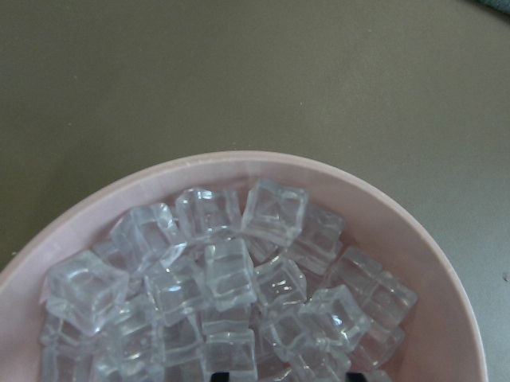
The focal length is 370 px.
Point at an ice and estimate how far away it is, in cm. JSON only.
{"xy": [273, 215], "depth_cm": 16.4}
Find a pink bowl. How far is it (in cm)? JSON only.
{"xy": [441, 349], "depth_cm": 16.8}
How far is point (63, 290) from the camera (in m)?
0.144
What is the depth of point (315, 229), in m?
0.173
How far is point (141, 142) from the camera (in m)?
0.222
